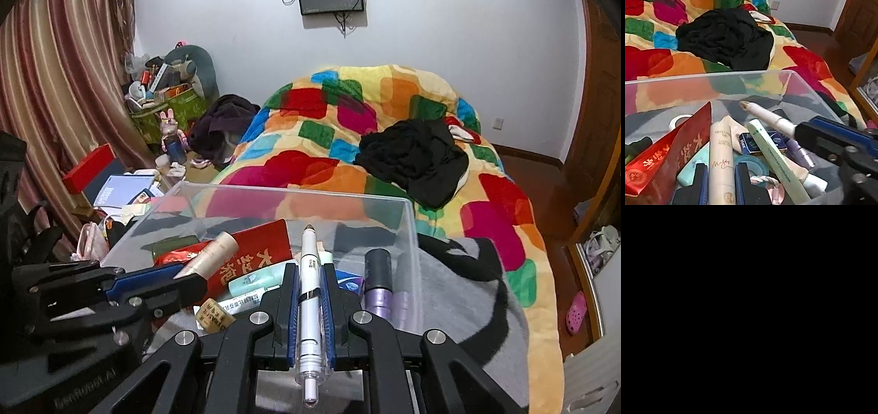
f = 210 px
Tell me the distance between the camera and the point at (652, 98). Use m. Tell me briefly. 0.20 metres, roughly.
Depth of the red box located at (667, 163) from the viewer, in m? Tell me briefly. Roughly 0.15 metres.
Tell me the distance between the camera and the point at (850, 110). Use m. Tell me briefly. 0.56 metres.
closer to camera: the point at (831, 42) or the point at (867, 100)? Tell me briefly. Should be the point at (867, 100).
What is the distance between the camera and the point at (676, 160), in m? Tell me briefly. The camera is 0.17 metres from the point at (676, 160).
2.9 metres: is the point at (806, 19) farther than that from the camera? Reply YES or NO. NO
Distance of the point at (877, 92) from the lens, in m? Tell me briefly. About 1.37 metres from the camera.
